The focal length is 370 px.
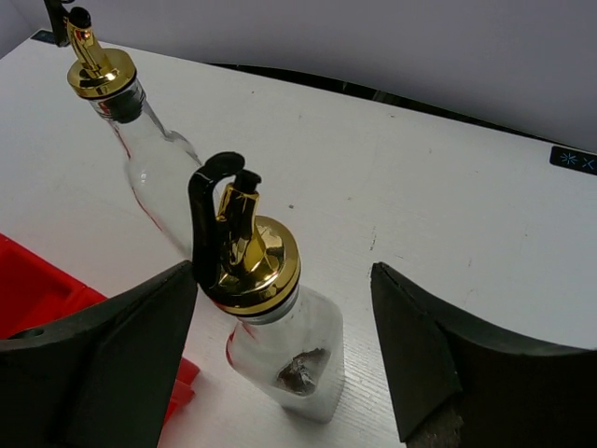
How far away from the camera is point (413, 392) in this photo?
9.6 cm

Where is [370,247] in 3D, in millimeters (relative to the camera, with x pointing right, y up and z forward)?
(82, -21, 419)

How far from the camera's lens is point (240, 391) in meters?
0.353

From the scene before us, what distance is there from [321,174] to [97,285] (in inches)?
12.09

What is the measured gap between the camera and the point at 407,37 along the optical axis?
0.478m

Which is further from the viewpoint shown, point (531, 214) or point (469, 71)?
point (469, 71)

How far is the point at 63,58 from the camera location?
700 mm

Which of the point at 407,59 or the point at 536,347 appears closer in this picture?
the point at 536,347

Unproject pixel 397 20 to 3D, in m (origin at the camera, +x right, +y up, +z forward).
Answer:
(0.127, 0.269, 0.466)

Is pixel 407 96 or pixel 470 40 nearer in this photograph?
pixel 470 40

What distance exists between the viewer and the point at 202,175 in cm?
9.0

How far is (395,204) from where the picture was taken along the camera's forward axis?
0.444 metres

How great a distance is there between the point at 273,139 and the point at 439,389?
47.9 centimetres

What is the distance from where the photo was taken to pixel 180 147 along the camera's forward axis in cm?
25.3

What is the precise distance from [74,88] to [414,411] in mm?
217

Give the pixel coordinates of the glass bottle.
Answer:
[280, 337]

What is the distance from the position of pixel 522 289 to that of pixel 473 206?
10.9 centimetres

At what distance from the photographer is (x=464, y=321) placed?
0.284ft
